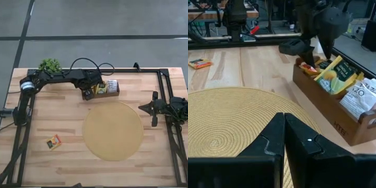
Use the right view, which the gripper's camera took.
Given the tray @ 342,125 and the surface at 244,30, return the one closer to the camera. Of the tray @ 342,125 and the surface at 244,30, nearest the camera position is the tray @ 342,125.
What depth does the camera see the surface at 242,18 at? The depth of the surface at 242,18 is 65.1 cm.
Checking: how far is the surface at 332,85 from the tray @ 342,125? The direct distance between the surface at 332,85 and the tray @ 342,125 works out to 7.8 cm.
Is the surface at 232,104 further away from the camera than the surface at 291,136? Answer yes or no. Yes.
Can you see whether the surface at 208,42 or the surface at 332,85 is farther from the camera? Between the surface at 208,42 and the surface at 332,85, the object deeper in the scene is the surface at 208,42.
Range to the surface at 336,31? The surface at 336,31 lies at roughly 33.8 cm from the camera.
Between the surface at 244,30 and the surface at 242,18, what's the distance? The distance from the surface at 244,30 to the surface at 242,18 is 10.7 cm.
